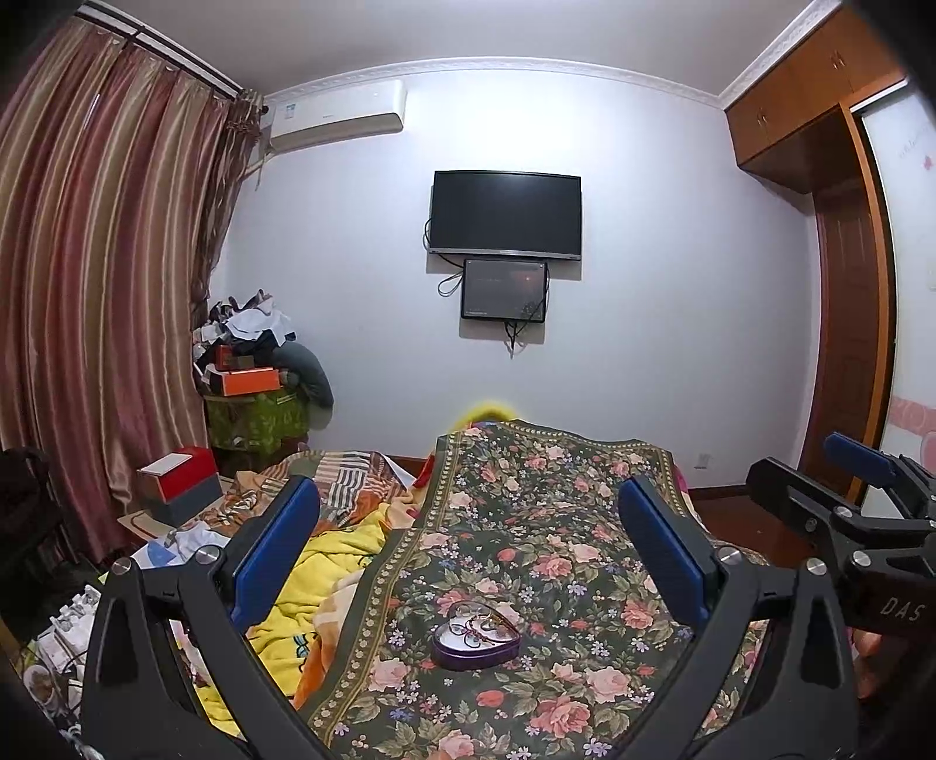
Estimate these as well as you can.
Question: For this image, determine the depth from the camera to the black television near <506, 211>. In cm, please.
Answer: approximately 161.2 cm

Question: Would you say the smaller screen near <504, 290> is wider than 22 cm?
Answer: yep

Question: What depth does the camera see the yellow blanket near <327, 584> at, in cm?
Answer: approximately 49.3 cm

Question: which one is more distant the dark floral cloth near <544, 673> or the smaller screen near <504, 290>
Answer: the smaller screen

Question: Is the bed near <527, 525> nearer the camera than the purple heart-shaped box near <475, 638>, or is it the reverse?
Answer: the purple heart-shaped box

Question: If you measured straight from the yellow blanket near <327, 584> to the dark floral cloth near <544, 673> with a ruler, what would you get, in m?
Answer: approximately 0.374 m

